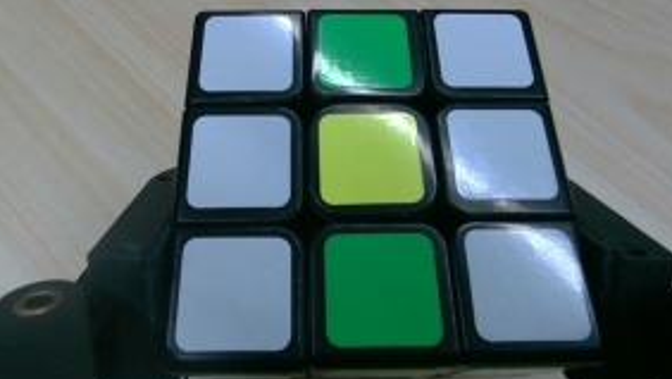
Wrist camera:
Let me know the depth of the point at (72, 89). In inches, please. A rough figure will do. 7 in
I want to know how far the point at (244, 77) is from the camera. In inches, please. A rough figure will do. 3 in
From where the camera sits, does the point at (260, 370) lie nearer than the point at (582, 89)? yep
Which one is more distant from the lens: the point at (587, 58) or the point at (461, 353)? the point at (587, 58)
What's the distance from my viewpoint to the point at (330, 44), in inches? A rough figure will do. 3 in
